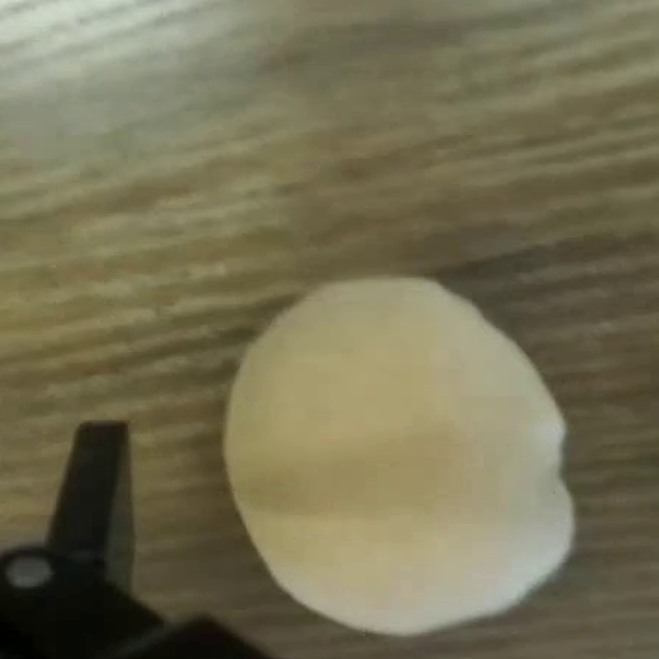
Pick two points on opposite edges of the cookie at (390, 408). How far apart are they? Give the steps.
True size ≈ 5.7 cm
Endpoints: (377, 278), (415, 634)
Apparent size = √((415 - 377)² + (634 - 278)²) = 358 px
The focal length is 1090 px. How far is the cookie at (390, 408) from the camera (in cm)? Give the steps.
Distance = focal length · true size / apparent size = 1090 · 5.7 / 358 = 17.4 cm
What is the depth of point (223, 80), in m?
0.181
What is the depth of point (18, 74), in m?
0.188
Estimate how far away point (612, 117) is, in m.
0.171
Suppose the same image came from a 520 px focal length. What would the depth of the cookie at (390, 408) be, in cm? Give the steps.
Distance = focal length · true size / apparent size = 520 · 5.7 / 358 = 8.3 cm
